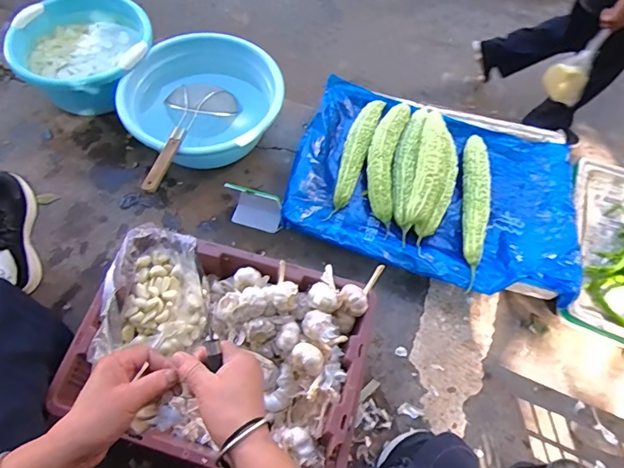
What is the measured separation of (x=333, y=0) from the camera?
2294mm

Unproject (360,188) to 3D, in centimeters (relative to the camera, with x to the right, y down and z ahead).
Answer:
(11.3, -10.7, 103.6)

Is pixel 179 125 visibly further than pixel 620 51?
No

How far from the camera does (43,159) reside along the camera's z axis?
1.009 m

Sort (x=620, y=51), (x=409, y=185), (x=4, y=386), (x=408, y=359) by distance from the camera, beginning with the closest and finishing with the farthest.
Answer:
(x=4, y=386), (x=408, y=359), (x=409, y=185), (x=620, y=51)

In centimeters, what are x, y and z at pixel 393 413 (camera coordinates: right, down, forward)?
(15.1, 33.7, 83.2)

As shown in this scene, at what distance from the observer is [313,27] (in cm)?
215.8

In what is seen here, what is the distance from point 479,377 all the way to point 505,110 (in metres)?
1.612

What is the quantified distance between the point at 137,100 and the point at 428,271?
76.4 centimetres

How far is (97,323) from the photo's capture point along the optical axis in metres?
0.692

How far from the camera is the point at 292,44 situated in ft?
6.831

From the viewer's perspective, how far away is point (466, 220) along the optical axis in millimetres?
957

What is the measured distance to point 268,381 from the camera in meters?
0.747

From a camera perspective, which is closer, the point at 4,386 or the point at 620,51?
the point at 4,386

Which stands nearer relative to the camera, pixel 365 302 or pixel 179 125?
pixel 365 302

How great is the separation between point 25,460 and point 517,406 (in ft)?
2.721

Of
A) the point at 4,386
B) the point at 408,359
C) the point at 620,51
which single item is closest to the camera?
the point at 4,386

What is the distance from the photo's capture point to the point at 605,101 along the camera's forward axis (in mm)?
2162

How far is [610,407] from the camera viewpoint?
34.50 inches

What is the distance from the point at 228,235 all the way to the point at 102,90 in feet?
1.503

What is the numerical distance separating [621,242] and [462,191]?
13.89 inches

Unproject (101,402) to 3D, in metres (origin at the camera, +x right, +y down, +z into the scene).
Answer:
(-0.180, 0.144, 0.359)

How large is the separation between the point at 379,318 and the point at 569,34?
1.594m
